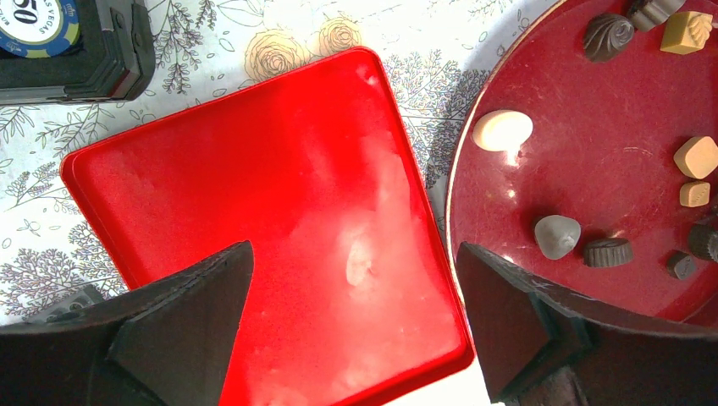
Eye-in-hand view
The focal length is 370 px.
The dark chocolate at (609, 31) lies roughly 0.220 m from the fingertips.
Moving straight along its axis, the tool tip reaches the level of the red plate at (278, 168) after 0.089 m.
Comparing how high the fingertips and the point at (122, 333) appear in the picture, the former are higher.
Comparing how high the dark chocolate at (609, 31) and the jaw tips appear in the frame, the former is higher.
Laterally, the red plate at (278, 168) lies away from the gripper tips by 0.051 m left.
